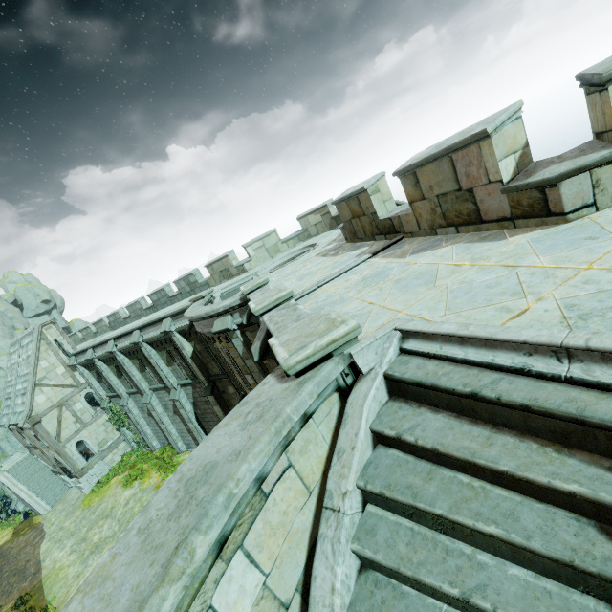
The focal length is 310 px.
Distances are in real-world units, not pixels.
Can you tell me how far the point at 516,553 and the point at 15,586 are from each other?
30.1 meters

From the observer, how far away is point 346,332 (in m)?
3.18

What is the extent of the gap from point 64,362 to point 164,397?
1064 cm

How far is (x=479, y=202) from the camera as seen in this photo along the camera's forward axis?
15.7 ft

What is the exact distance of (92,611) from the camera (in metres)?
1.80

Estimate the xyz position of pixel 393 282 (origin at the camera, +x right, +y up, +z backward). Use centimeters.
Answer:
(139, 37, -484)

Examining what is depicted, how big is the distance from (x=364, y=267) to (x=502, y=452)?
4.76 m

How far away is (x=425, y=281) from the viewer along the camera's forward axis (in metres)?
4.28

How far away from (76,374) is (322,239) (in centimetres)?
2469

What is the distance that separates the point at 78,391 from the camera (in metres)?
25.7

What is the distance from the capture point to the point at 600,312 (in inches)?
88.0

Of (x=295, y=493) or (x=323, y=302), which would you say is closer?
(x=295, y=493)

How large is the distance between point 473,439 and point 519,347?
0.77m

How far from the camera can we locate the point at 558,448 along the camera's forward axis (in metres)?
2.00

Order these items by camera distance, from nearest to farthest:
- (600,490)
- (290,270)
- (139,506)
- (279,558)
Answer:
1. (600,490)
2. (279,558)
3. (290,270)
4. (139,506)

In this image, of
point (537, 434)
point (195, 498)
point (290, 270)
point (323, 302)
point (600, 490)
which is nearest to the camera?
point (600, 490)

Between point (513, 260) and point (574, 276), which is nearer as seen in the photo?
point (574, 276)

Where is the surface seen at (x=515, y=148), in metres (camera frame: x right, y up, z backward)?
(2.90, 2.17, -4.23)

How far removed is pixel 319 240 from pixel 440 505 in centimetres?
1388

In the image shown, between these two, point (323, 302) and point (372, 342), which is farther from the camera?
point (323, 302)

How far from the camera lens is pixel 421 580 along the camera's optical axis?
2186 mm

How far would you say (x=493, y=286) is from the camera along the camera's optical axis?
10.8 ft

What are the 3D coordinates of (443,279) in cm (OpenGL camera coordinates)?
(182, 35, -405)
